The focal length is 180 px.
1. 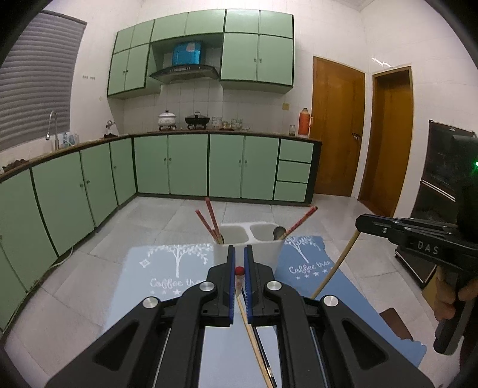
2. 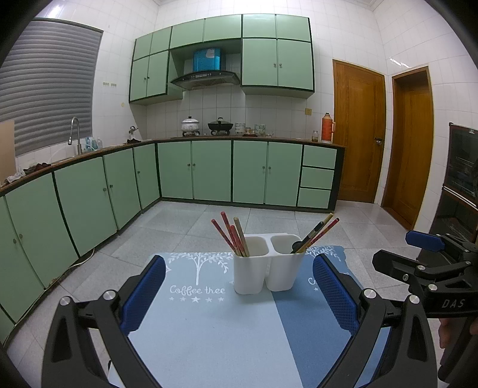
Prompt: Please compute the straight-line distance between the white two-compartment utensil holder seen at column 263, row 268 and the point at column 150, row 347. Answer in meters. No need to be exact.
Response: 0.3

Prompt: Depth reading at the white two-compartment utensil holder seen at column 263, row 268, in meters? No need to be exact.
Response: 0.3

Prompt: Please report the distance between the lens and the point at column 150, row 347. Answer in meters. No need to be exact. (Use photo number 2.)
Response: 0.2

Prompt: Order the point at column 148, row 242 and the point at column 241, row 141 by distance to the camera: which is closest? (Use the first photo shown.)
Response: point at column 148, row 242

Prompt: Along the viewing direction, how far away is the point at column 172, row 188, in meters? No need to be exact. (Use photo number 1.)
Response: 2.0

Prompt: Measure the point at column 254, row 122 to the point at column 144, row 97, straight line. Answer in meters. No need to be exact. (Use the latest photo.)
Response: 1.5

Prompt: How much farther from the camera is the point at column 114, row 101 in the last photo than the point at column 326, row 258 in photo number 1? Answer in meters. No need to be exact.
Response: 1.1

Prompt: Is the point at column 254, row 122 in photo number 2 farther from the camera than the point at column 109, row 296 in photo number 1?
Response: Yes

